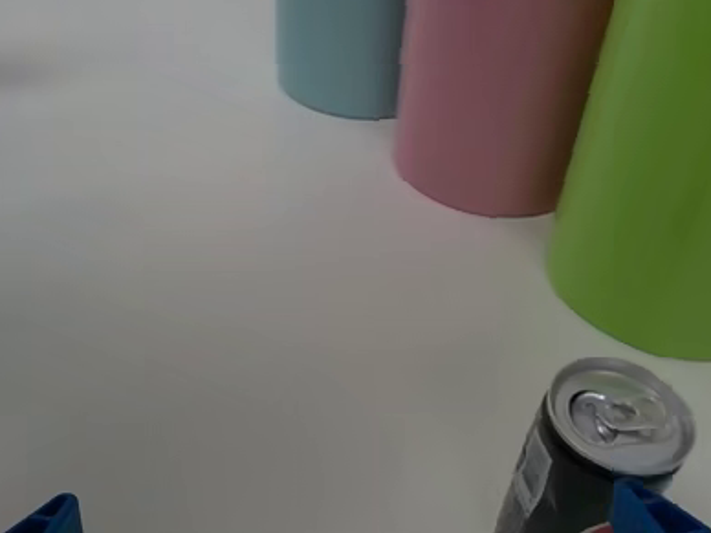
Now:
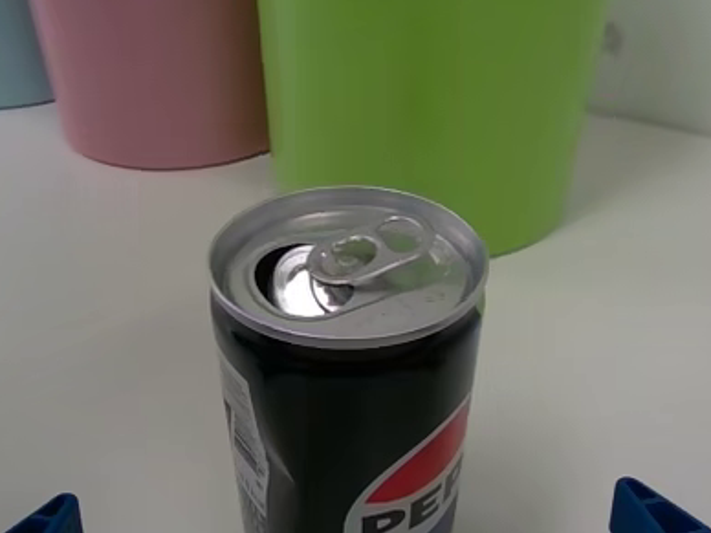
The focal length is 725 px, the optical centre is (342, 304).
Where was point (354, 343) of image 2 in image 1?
[614, 467]
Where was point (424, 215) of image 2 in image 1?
[666, 397]
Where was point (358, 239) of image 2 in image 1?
[628, 404]
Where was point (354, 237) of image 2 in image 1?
[626, 401]
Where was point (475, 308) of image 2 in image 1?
[679, 463]
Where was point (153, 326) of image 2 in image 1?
[448, 346]
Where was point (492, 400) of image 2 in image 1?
hidden
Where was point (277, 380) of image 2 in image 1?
[569, 466]
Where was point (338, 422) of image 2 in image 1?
[591, 495]
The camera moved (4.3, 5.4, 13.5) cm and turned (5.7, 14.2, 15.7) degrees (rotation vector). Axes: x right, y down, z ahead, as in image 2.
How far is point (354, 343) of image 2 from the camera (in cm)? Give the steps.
In image 1: (614, 467)
Lens distortion: small
Without the rotation = (614, 467) rotated by (-5.7, -14.2, -15.7) degrees = (470, 477)
Parallax in y = 477 - 343 = 134 px
Pixels from centre = 477 - 304 = 173 px
Depth = (focal length * move down - pixels from centre * move ahead) / parallax = (725 * 5.4 - 173 * 13.5) / 134 = (3915 - 2335.5) / 134 = 1579.5 / 134 = 11.8 cm
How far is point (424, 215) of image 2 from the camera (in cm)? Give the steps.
In image 1: (666, 397)
Lens distortion: small
Without the rotation = (666, 397) rotated by (-5.7, -14.2, -15.7) degrees = (494, 398)
Parallax in y = 398 - 215 = 183 px
Pixels from centre = 398 - 304 = 94 px
Depth = (focal length * move down - pixels from centre * move ahead) / parallax = (725 * 5.4 - 94 * 13.5) / 183 = (3915 - 1269) / 183 = 2646 / 183 = 14.5 cm
